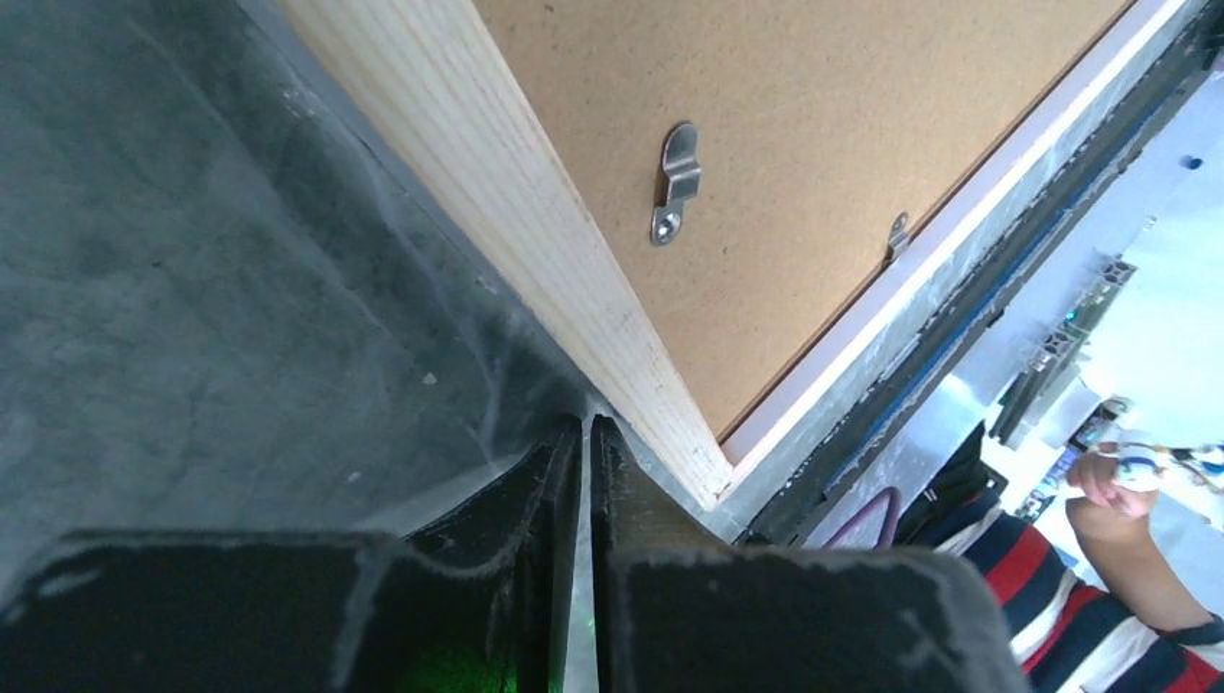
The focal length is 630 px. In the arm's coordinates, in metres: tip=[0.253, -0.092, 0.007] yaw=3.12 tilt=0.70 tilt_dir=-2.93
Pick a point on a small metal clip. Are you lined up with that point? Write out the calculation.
Small metal clip: pixel (682, 169)
Going straight down, the gripper lands at: (577, 416)
Error right in the picture ≈ 0.015 m
Error up in the picture ≈ 0.065 m
Picture right, in the arm's axes = (cos(yaw), sin(yaw)) = (cos(3.12), sin(3.12)) = (-1.000, 0.022)
Picture up, in the arm's axes = (-sin(yaw), cos(yaw)) = (-0.022, -1.000)
Move = error right × picture right + error up × picture up = 0.015 × (-1.000, 0.022) + 0.065 × (-0.022, -1.000) = (-0.016, -0.065) m
Target = tip + move = (0.253, -0.092) + (-0.016, -0.065) = (0.237, -0.157) m
Distance to move = √((-0.016)² + (-0.065)²) = 0.067 m
Lined up (within 0.02 m)? 0.067 ≥ 0.02, so no
